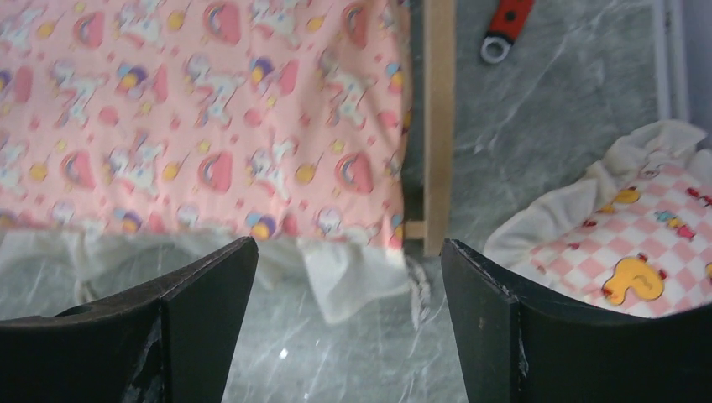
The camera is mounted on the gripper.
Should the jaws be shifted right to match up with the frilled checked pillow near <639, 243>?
Yes

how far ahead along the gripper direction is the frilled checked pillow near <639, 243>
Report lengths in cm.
That'd be 9.1 cm.

